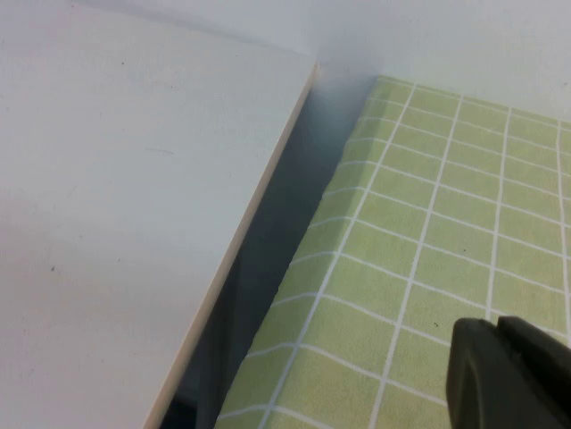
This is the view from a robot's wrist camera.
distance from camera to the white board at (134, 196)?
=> roughly 14.8 inches
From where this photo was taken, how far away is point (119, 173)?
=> roughly 15.5 inches
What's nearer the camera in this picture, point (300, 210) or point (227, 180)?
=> point (227, 180)
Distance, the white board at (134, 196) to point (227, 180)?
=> roughly 2.7 inches
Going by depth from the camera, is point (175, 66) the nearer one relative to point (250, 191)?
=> no
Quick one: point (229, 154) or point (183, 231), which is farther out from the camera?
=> point (229, 154)
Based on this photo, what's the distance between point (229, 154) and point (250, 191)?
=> roughly 1.9 inches
